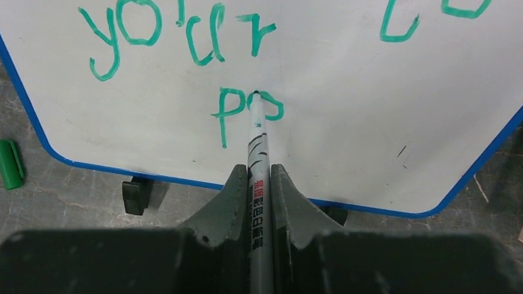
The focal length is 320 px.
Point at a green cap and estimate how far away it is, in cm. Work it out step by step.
Position in the image: (2, 146)
Edges: (0, 139), (16, 187)
Size in pixels = √((16 − 0)² + (187 − 139)²) = 51 px
Real size ≈ 4.1 cm
Depth = focal length × real size ÷ size in pixels = 320 × 4.1 ÷ 51 = 25.7 cm
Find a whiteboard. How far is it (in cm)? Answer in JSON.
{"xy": [399, 49], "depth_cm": 16.5}
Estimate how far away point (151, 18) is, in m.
0.164
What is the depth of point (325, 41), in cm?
16.6
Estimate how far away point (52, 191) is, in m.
0.258
